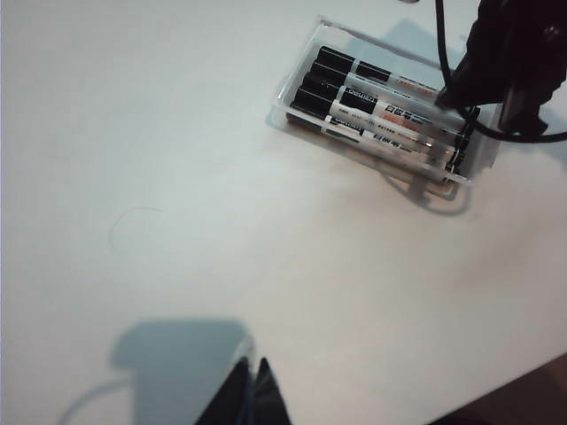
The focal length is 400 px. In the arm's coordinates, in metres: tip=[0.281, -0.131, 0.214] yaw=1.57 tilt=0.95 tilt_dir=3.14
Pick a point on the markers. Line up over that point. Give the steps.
Markers: pixel (372, 106)
Spot straight below the gripper: (273, 394)
Error right in the picture ≈ 0.074 m
Error up in the picture ≈ 0.213 m
Picture right, in the arm's axes = (cos(yaw), sin(yaw)) = (cos(1.57), sin(1.57)) = (0.001, 1.000)
Picture up, in the arm's axes = (-sin(yaw), cos(yaw)) = (-1.000, 0.001)
Move = error right * picture right + error up * picture up = 0.074 * (0.001, 1.000) + 0.213 * (-1.000, 0.001) = (-0.213, 0.074) m
Target = tip + move = (0.281, -0.131) + (-0.213, 0.074) = (0.068, -0.057) m
Length of the move = sqrt((-0.213)^2 + 0.074^2) = 0.225 m
Lined up before moving (within 0.02 m)? 0.225 >= 0.02, so no
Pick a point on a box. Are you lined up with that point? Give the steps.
Box: pixel (301, 66)
Spot straight below the gripper: (273, 394)
Error right in the picture ≈ 0.016 m
Error up in the picture ≈ 0.250 m
Picture right, in the arm's axes = (cos(yaw), sin(yaw)) = (cos(1.57), sin(1.57)) = (0.001, 1.000)
Picture up, in the arm's axes = (-sin(yaw), cos(yaw)) = (-1.000, 0.001)
Move = error right * picture right + error up * picture up = 0.016 * (0.001, 1.000) + 0.250 * (-1.000, 0.001) = (-0.250, 0.016) m
Target = tip + move = (0.281, -0.131) + (-0.250, 0.016) = (0.031, -0.115) m
Length of the move = sqrt((-0.250)^2 + 0.016^2) = 0.251 m
Lined up (within 0.02 m)? 0.251 >= 0.02, so no
